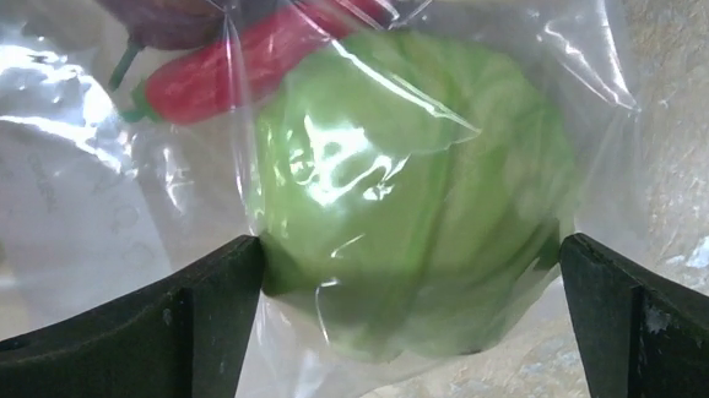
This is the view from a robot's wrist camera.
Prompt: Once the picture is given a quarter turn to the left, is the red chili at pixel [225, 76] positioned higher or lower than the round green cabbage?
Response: lower

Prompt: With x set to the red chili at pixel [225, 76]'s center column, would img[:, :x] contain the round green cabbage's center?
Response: no

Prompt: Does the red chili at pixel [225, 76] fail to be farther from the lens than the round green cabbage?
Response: no

